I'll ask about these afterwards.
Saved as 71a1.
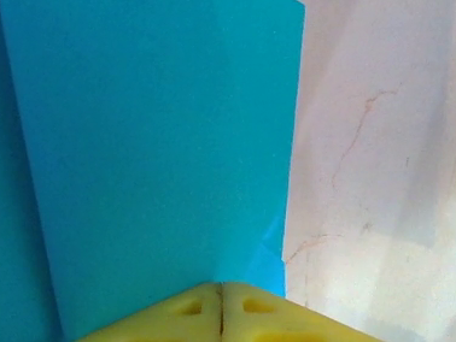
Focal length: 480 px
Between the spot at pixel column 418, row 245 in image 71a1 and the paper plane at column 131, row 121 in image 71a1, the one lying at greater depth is the spot at pixel column 418, row 245 in image 71a1.
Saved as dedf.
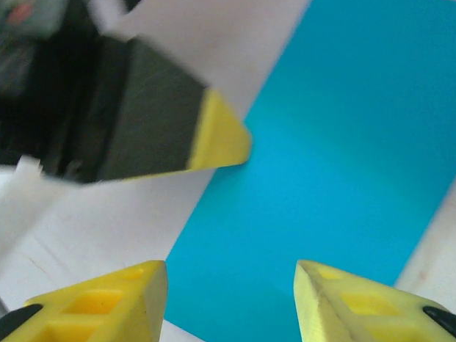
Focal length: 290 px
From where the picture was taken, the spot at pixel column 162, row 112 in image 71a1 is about 8 cm away.
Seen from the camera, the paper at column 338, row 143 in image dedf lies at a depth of 15 cm.
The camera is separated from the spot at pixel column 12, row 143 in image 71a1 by 6 cm.
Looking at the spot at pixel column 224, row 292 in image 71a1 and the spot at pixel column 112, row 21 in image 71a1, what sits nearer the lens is the spot at pixel column 112, row 21 in image 71a1.
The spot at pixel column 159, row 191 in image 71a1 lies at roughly 8 cm from the camera.
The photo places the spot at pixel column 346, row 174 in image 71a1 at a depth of 14 cm.
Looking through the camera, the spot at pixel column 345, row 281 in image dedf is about 8 cm away.
